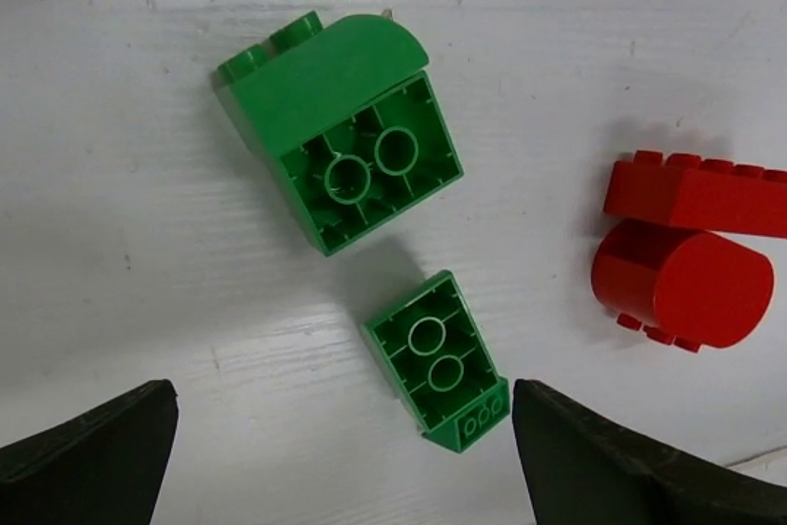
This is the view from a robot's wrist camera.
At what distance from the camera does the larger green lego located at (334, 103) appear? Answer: It's about 0.139 metres away.
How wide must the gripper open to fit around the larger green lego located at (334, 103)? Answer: Best guess: 0.048 metres.
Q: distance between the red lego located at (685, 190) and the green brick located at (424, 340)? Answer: Looks like 0.099 metres.
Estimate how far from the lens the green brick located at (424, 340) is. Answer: Estimated at 0.187 metres.
